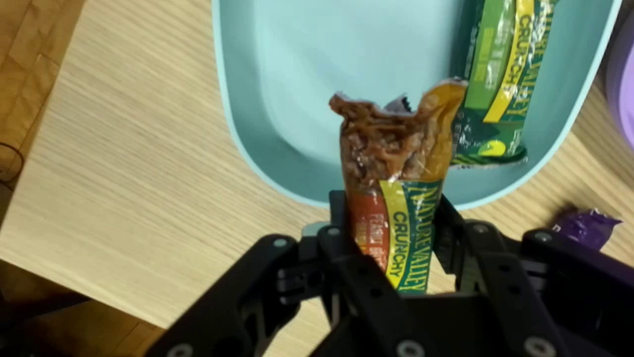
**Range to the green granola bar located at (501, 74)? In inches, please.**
7.2 inches

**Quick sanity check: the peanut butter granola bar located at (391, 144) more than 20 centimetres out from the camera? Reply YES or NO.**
NO

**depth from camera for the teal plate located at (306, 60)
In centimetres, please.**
20.5 centimetres

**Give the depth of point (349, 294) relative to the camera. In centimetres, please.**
8.8 centimetres

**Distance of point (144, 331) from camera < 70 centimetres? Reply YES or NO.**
NO

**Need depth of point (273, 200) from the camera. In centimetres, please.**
24.7 centimetres

